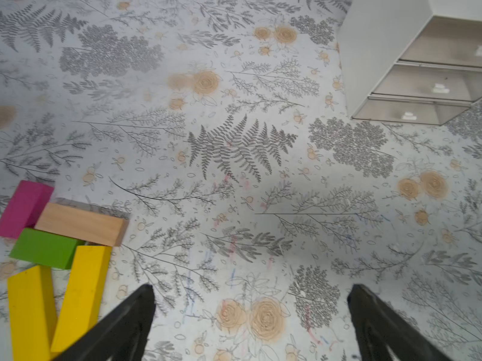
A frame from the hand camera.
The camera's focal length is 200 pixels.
Query: how far till the fingertips are even with the short green block @ (45, 248)
Answer in a sentence.
Result: Ignoring sideways offset, the short green block @ (45, 248) is ahead of the fingertips along the gripper's pointing direction by 10.3 cm.
Query: Suppose you drive the end effector forward by 10 cm. Would you still come up short of the short magenta block @ (32, 193)?
Result: yes
Query: How far is the long plain tan wooden block @ (99, 228) beyond where the jaws currently end, along the gripper axis? Answer in a sentence.
Result: The forward distance from the fingertips along the gripper's axis to the long plain tan wooden block @ (99, 228) is 12.0 cm.
Query: Do we move right or left to line up with the short green block @ (45, 248)? Answer in a sentence.
Result: Relative to the gripper, the short green block @ (45, 248) is on the left.
Query: Would you need to slide right to line up with the long plain tan wooden block @ (99, 228)?
Result: no
